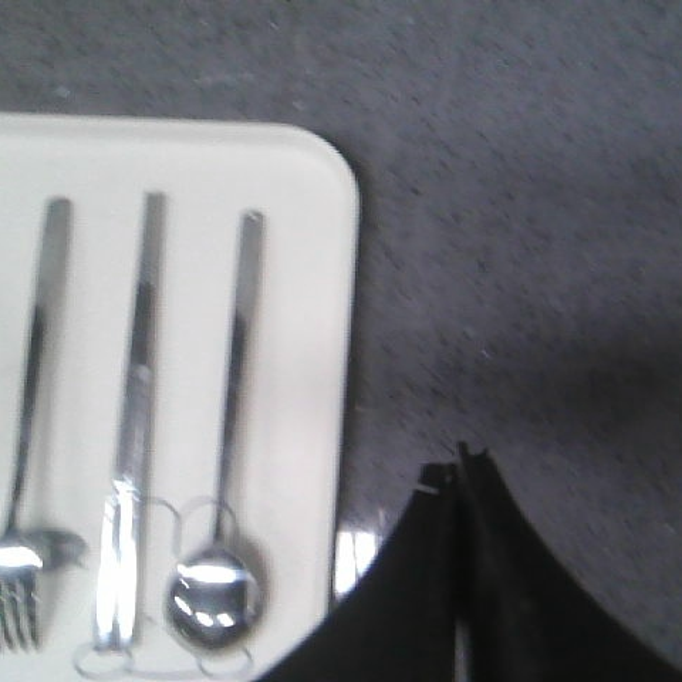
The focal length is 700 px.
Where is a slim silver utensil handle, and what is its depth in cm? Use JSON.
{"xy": [121, 524], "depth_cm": 28.0}
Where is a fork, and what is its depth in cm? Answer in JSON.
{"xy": [20, 564], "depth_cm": 27.6}
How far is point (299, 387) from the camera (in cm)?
29.0
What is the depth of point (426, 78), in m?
0.31
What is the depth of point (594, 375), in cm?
29.9
